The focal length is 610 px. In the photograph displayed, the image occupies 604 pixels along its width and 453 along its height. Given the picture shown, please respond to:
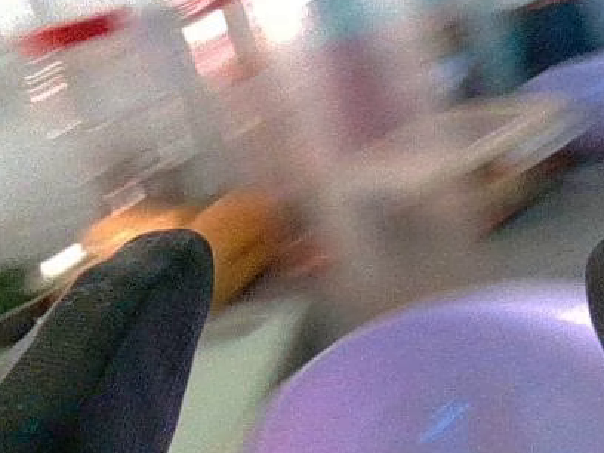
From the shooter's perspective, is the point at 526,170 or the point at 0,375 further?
the point at 526,170

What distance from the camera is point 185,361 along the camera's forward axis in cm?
8.9

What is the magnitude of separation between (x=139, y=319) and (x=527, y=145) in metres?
0.380

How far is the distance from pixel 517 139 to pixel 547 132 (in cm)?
3.2

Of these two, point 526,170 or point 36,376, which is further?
point 526,170

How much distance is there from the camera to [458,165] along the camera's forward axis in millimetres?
378

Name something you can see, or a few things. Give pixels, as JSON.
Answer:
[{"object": "purple bowl", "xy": [480, 452]}]

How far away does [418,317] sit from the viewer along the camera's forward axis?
22.6cm

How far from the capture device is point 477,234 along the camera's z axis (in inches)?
15.65

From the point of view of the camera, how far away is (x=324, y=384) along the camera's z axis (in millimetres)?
223

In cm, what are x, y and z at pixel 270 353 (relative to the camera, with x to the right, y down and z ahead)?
(-1.7, 7.1, 34.2)

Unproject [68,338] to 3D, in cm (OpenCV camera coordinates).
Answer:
(-2.5, 1.2, 6.7)

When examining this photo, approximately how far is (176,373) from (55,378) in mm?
23

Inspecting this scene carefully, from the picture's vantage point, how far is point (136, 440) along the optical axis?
0.231 feet

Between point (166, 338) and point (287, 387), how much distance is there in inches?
5.75

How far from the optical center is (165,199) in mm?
608

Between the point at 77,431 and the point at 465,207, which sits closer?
the point at 77,431

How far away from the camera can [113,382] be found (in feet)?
0.214
